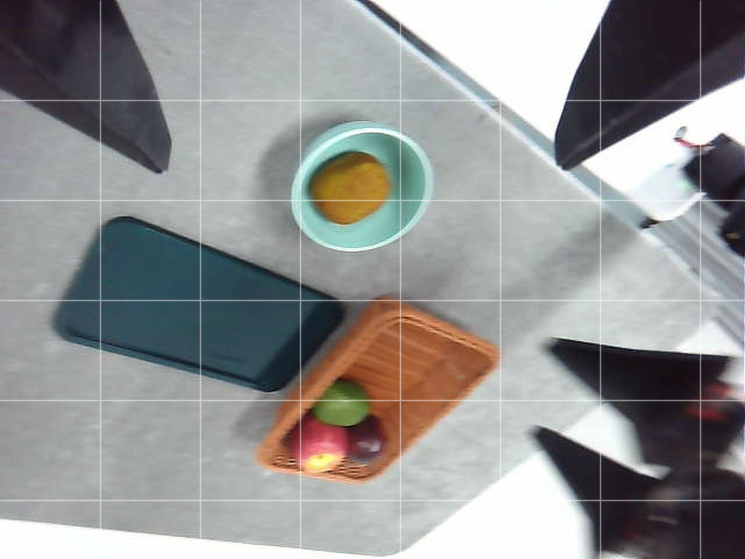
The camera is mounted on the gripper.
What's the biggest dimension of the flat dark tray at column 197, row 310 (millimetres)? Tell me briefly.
Approximately 270 millimeters.
